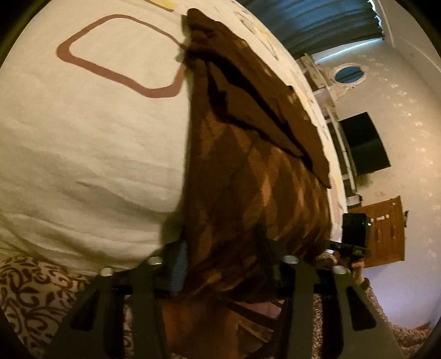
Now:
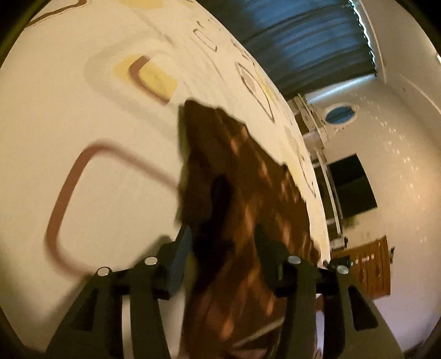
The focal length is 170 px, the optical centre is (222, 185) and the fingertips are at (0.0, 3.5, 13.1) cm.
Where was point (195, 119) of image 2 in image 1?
[196, 18]
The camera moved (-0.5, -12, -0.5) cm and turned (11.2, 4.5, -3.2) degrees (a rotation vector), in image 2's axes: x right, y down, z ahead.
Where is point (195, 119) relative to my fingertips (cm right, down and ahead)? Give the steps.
In image 1: (196, 18)
Lens distortion: too large to triangulate
Estimated depth ~ 18.6 cm
Right of the camera ~ -3.2 cm
Down from the camera ~ -7.7 cm
From the fingertips = (right, down, depth) - fingertips = (-3.2, -7.7, 18.6) - (0.0, 3.5, 13.1) = (-3.2, -11.2, 5.5) cm
Between the fingers? no
